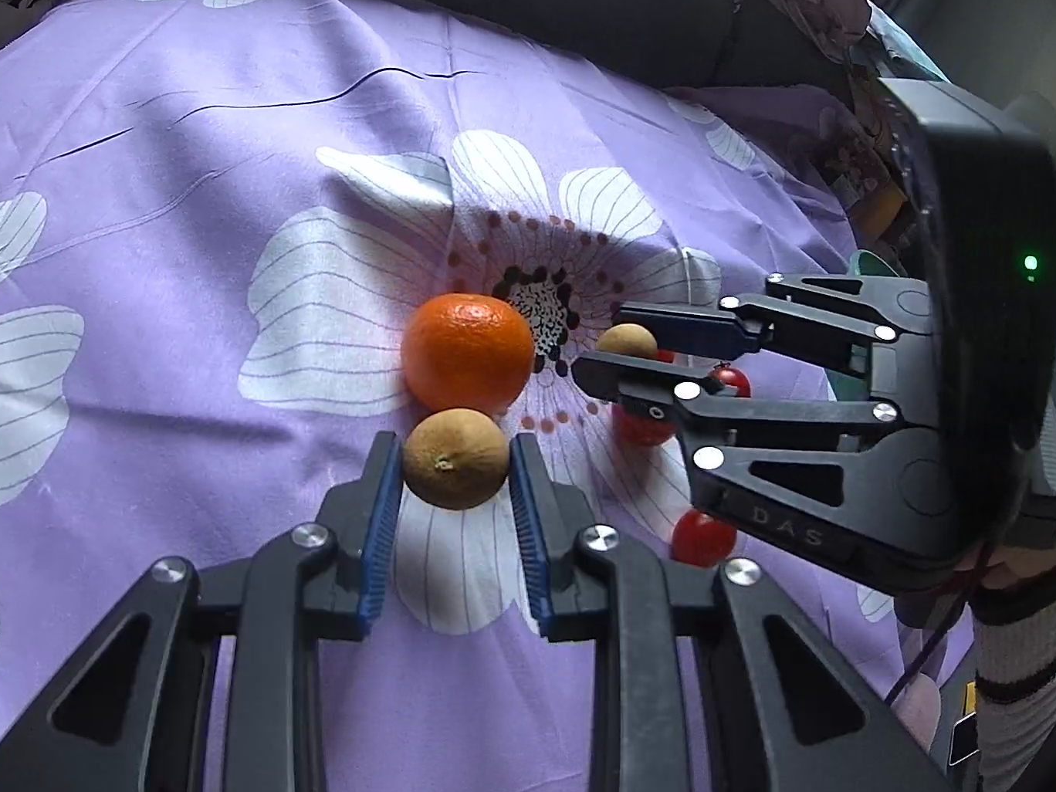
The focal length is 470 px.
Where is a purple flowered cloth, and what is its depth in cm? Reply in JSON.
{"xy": [131, 289], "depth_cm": 14.7}
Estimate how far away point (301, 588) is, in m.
0.07
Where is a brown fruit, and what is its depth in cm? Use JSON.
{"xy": [457, 456], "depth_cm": 10.9}
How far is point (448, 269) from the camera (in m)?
0.19
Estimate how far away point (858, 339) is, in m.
0.11
